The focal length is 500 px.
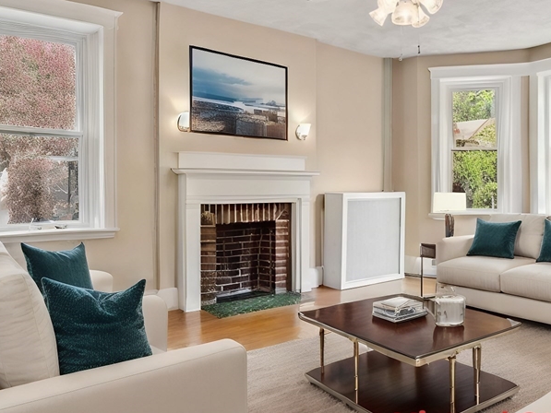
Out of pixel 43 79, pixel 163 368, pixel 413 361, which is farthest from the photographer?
pixel 43 79

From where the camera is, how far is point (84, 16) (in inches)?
163

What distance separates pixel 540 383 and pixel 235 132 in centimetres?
341

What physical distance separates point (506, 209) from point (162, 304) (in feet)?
14.9

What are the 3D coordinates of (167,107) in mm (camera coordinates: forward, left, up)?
(4591, 972, 909)

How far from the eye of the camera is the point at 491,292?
4192 mm

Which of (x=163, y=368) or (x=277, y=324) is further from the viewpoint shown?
(x=277, y=324)

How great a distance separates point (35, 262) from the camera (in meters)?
2.36

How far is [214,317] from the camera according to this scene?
14.6ft

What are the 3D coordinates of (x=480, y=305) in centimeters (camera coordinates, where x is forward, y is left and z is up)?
(430, -181, -87)

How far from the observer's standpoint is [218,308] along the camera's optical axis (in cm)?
474

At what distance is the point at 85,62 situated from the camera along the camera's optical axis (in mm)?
4328

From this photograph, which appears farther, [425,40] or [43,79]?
[425,40]

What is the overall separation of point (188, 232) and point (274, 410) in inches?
91.0

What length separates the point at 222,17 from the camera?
481cm

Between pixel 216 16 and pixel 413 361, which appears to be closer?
pixel 413 361

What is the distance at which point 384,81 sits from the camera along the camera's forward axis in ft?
20.5

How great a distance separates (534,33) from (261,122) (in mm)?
3027

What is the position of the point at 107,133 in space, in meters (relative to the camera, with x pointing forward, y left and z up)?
(4.31, 1.40, 0.63)

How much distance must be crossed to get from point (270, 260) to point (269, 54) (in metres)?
2.18

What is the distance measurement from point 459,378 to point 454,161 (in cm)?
377

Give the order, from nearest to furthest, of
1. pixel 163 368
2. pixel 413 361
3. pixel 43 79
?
pixel 163 368, pixel 413 361, pixel 43 79

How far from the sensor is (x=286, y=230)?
5.44 meters
